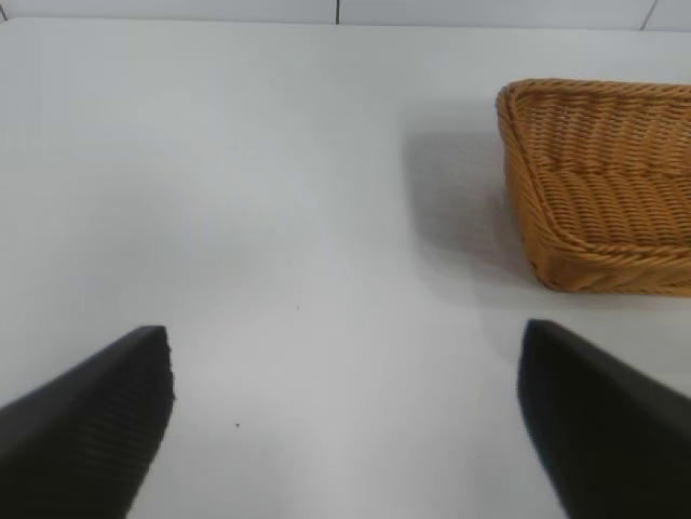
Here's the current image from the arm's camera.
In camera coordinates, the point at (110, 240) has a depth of 446 millimeters.
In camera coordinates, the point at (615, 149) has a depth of 526 millimeters.
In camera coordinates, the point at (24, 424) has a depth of 78 millimeters.
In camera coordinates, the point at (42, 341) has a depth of 389 millimeters.
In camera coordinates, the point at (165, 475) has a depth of 339 millimeters.
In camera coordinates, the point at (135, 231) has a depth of 453 millimeters.
